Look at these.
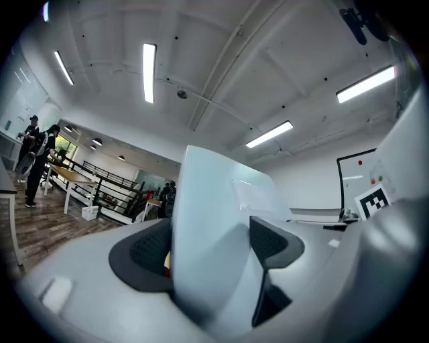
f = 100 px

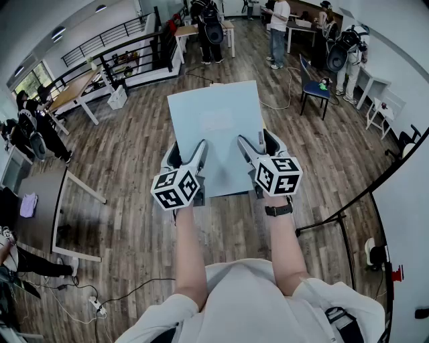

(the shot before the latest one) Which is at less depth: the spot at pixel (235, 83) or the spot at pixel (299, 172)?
the spot at pixel (235, 83)
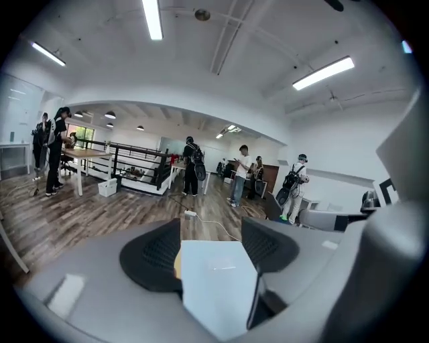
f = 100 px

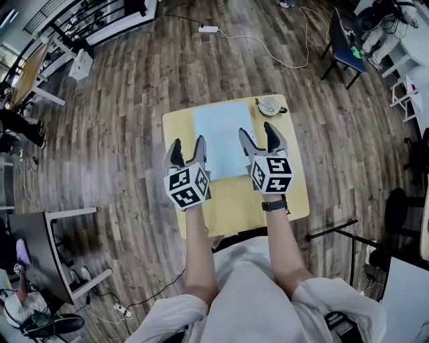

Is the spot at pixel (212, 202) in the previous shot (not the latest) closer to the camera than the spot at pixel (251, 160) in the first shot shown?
yes
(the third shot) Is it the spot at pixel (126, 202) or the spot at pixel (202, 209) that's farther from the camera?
the spot at pixel (202, 209)
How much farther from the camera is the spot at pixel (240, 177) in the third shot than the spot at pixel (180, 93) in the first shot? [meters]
1.27 m
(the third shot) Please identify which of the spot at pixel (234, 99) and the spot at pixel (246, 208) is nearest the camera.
the spot at pixel (234, 99)
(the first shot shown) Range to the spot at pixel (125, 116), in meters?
~2.49 m
